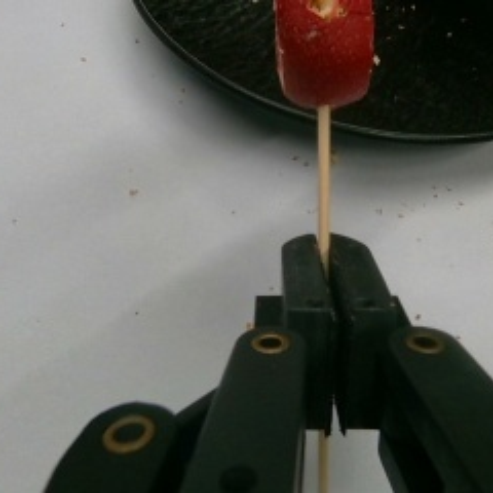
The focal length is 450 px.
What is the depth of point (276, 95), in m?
0.146
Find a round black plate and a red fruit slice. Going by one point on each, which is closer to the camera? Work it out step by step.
Round black plate: at (485, 70), depth ≈ 17.9 cm
Red fruit slice: at (325, 29), depth ≈ 8.1 cm
Compare the depths: 8.1 < 17.9
Closer to the camera: red fruit slice
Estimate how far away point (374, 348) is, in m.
0.076
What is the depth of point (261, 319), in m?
0.085
